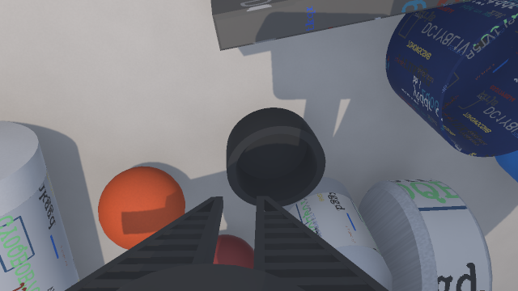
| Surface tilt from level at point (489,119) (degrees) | 90 |
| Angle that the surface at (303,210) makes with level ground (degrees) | 90 |
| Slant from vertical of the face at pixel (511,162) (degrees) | 2 |
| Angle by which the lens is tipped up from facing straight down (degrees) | 33 |
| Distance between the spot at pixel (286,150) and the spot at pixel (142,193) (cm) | 8.0 |
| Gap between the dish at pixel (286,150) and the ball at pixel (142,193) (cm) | 2.5 |
